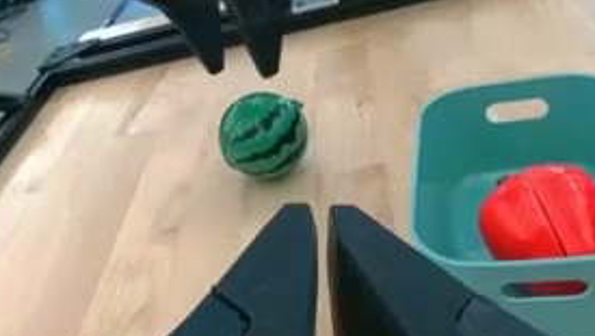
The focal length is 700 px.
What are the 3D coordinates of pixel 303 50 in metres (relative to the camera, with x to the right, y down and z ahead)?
(0.005, -0.114, 0.677)

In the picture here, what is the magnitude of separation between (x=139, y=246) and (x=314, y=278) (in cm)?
39.7

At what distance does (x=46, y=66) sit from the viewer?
771 mm

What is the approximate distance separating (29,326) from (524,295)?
11.15 inches

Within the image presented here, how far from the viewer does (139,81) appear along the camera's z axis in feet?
2.36

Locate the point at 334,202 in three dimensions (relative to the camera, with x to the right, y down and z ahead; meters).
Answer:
(0.023, 0.021, 0.452)

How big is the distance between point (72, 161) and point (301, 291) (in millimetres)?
555

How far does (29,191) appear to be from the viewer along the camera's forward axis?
0.57 metres

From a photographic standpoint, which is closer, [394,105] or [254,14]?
[254,14]

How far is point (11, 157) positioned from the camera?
638 millimetres

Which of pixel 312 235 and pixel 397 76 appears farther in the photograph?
pixel 397 76

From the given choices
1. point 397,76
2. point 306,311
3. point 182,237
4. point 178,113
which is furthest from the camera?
point 178,113

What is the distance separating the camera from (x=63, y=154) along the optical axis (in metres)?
0.61

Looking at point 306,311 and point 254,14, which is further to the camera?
point 254,14

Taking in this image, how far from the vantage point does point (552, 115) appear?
1.342ft

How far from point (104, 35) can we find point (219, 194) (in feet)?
1.39

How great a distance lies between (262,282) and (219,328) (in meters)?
0.01

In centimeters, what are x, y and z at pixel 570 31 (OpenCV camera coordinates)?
(21.9, -11.1, 57.0)

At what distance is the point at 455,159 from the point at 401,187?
40 mm

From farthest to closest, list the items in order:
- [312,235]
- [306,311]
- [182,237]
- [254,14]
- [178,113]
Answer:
[178,113] > [182,237] > [254,14] > [312,235] > [306,311]

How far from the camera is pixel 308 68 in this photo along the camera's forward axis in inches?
25.19

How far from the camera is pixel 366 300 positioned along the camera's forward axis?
3.26 inches

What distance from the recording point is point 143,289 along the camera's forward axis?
1.388 feet
